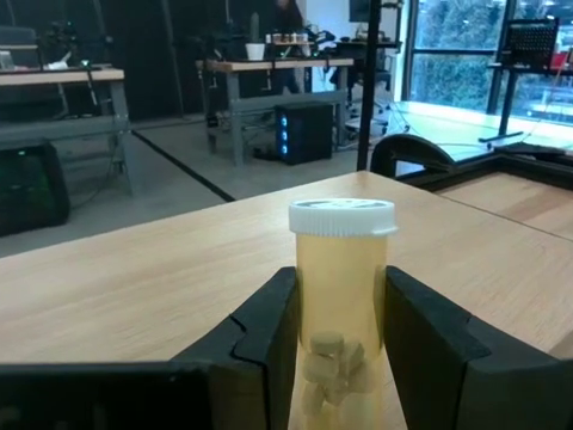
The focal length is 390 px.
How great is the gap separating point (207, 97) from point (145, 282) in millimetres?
3584

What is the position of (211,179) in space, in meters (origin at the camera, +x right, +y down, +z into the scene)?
(-0.567, -0.268, 2.976)

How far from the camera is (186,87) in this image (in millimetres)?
4172

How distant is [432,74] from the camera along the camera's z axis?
15.555 ft

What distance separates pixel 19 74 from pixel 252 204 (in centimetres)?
257.9

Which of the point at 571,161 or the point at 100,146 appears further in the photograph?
the point at 100,146

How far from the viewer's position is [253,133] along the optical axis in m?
3.619

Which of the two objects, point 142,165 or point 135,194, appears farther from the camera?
point 142,165

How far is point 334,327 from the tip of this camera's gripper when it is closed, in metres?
0.015

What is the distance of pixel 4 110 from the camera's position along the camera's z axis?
2359 millimetres

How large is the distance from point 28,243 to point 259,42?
7.372 ft

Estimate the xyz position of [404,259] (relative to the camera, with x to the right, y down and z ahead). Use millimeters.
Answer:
(58, 22, 187)

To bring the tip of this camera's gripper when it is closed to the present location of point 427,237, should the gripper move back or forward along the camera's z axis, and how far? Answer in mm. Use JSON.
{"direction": "forward", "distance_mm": 99}

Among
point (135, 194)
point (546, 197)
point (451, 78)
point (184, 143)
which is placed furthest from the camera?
point (451, 78)

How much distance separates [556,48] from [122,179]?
3.608m

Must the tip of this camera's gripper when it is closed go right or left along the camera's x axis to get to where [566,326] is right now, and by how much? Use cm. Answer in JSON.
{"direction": "right", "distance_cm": 9.2}

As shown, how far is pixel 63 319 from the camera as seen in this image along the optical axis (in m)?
0.153

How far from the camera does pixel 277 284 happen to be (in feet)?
0.304

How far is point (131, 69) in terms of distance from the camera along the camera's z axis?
3.877 meters

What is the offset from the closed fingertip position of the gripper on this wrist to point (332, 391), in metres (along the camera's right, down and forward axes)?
(-0.002, 0.026, -0.010)

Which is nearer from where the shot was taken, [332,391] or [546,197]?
[332,391]

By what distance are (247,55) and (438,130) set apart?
2079 millimetres

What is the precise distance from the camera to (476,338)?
2.52 inches

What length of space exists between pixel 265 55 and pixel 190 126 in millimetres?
1781

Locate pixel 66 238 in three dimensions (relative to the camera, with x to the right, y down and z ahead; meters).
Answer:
(-1.188, 0.126, 2.119)

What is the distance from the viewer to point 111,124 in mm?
2517

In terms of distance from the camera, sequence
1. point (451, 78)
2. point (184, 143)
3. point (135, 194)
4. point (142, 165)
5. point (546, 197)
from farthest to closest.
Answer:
point (451, 78), point (184, 143), point (142, 165), point (135, 194), point (546, 197)
